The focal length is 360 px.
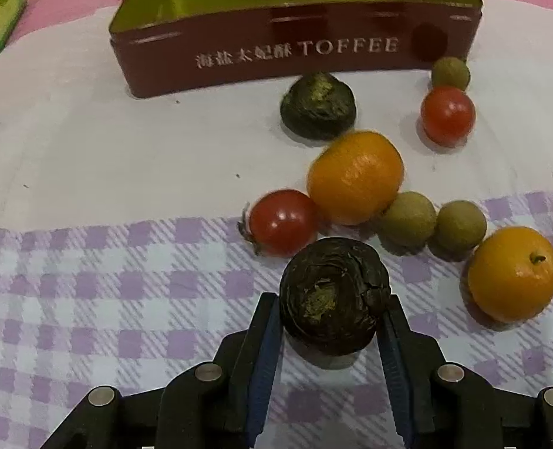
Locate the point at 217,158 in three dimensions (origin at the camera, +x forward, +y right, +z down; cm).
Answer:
(18.6, -3.1, -3.4)

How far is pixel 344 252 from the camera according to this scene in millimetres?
113

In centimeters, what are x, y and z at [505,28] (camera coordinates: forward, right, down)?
(23.5, 19.4, -17.3)

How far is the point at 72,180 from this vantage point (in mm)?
189

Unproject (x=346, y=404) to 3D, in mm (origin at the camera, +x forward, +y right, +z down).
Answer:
(127, 25, 71)

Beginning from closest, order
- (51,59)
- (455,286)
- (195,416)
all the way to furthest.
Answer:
1. (195,416)
2. (455,286)
3. (51,59)

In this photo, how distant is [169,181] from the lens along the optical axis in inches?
7.16

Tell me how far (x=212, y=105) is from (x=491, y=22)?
249 millimetres

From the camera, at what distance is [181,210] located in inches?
6.82

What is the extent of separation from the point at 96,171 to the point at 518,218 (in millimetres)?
232

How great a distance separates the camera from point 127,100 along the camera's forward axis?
8.51 inches

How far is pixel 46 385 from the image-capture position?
136 millimetres

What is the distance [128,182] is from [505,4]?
14.50 inches

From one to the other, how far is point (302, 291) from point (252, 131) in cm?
11.1

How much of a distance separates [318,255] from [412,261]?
60 millimetres

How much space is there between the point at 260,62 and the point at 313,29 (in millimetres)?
37

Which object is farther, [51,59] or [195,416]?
[51,59]

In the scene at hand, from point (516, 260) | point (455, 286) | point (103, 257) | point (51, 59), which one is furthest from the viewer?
point (51, 59)

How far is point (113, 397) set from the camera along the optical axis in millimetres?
72

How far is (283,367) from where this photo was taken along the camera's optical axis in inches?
5.35

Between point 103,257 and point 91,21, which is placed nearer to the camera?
point 103,257

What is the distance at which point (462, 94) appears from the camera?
16.3 cm

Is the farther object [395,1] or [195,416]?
[395,1]
